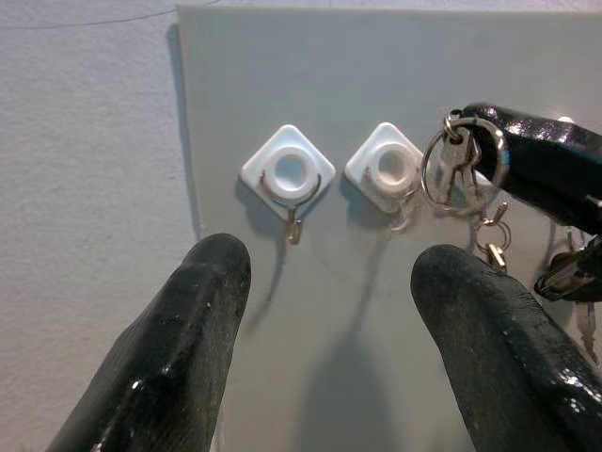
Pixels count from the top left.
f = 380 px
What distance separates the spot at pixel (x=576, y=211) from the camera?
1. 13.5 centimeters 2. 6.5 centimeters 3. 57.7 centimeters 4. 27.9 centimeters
1

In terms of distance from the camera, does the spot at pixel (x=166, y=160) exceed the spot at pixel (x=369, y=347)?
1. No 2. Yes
1

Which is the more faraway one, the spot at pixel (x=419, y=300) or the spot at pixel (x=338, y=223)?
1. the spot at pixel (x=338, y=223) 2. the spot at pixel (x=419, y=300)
1

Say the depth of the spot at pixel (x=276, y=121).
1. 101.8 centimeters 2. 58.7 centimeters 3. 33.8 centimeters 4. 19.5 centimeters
4

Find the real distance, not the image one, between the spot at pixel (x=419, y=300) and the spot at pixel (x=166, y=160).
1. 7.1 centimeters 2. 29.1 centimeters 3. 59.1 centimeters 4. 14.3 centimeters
4

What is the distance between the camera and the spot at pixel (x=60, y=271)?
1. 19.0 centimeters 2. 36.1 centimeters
1

